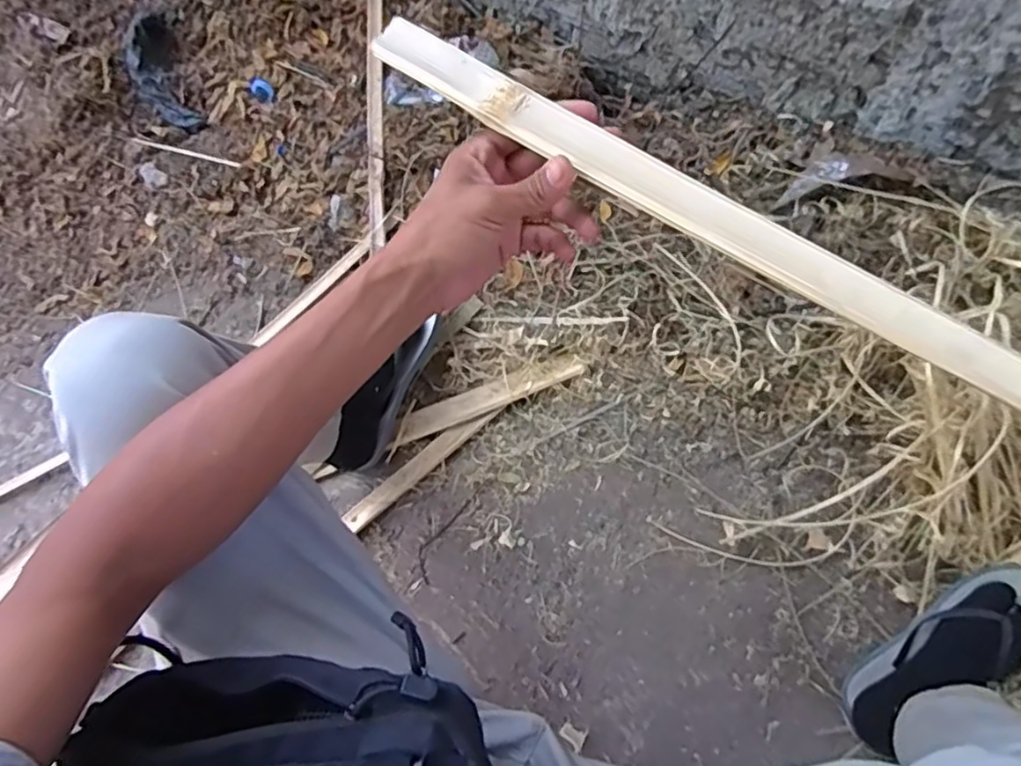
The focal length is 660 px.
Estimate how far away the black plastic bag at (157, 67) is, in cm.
107.3
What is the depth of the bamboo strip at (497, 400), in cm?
91.3
